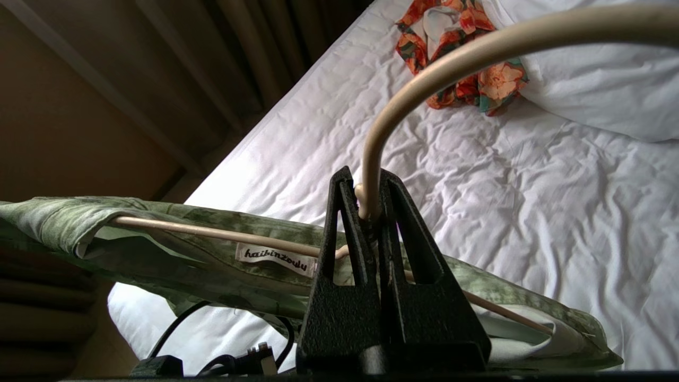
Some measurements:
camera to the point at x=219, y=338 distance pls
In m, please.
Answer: The point at x=219, y=338 sits about 0.726m away.
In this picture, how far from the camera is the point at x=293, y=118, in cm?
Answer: The camera is 96.8cm from the point at x=293, y=118.
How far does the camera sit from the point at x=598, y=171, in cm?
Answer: 73.0cm, roughly.
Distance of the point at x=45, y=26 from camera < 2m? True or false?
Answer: true
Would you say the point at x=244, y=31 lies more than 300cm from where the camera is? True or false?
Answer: false
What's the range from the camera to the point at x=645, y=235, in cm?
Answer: About 65.4cm.
